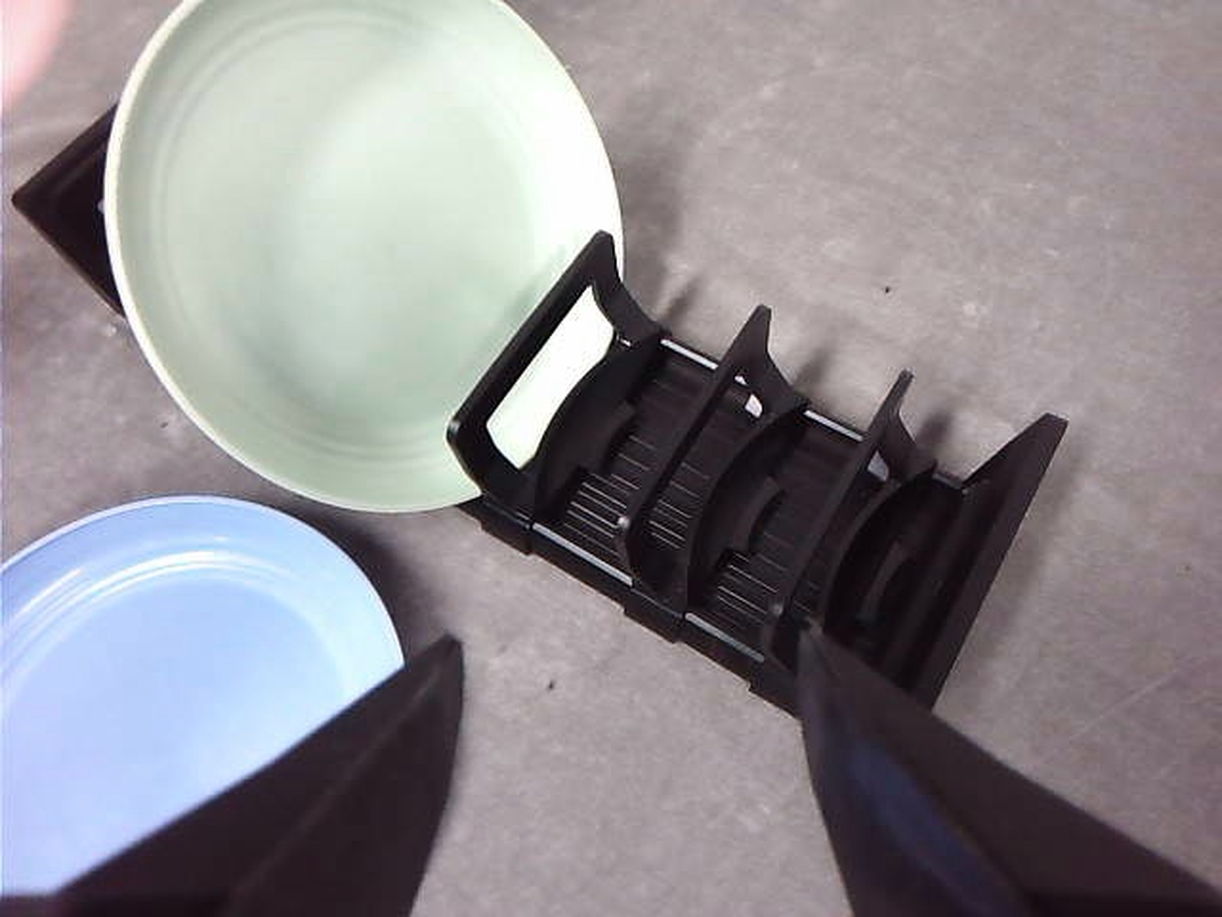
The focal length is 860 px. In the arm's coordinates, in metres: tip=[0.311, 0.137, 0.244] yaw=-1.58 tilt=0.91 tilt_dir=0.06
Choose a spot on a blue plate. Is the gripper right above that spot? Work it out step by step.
Blue plate: pixel (184, 635)
Where the gripper would land: (676, 845)
Error right in the picture ≈ -0.193 m
Error up in the picture ≈ 0.074 m
Picture right, in the arm's axes = (cos(yaw), sin(yaw)) = (cos(-1.58), sin(-1.58)) = (-0.009, -1.000)
Picture up, in the arm's axes = (-sin(yaw), cos(yaw)) = (1.000, -0.009)
Move = error right × picture right + error up × picture up = -0.193 × (-0.009, -1.000) + 0.074 × (1.000, -0.009) = (0.076, 0.192) m
New position = tip + move = (0.311, 0.137) + (0.076, 0.192) = (0.387, 0.329) m
Length of the move = √(0.076² + 0.192²) = 0.206 m
Lined up (within 0.02 m)? 0.206 ≥ 0.02, so no
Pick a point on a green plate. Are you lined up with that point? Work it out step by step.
Green plate: pixel (354, 186)
Where the gripper would land: (676, 845)
Error right in the picture ≈ -0.113 m
Error up in the picture ≈ 0.215 m
Picture right, in the arm's axes = (cos(yaw), sin(yaw)) = (cos(-1.58), sin(-1.58)) = (-0.009, -1.000)
Picture up, in the arm's axes = (-sin(yaw), cos(yaw)) = (1.000, -0.009)
Move = error right × picture right + error up × picture up = -0.113 × (-0.009, -1.000) + 0.215 × (1.000, -0.009) = (0.216, 0.111) m
New position = tip + move = (0.311, 0.137) + (0.216, 0.111) = (0.527, 0.248) m
Length of the move = √(0.216² + 0.111²) = 0.243 m
Lined up (within 0.02 m)? 0.243 ≥ 0.02, so no
